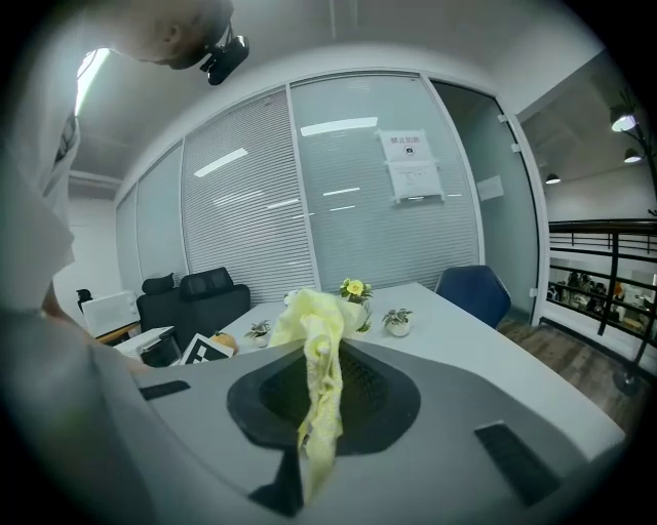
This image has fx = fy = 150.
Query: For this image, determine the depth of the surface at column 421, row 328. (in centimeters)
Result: 41.5 cm
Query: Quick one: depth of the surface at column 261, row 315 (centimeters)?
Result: 76.0 cm
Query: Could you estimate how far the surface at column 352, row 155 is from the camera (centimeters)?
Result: 84.3 cm
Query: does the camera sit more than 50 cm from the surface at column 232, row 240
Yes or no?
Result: yes
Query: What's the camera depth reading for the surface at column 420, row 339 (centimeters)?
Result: 36.5 cm
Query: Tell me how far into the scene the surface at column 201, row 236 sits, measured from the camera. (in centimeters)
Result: 101.6 cm
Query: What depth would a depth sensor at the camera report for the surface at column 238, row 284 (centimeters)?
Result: 94.1 cm
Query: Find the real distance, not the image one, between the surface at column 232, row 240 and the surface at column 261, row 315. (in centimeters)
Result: 57.5 cm
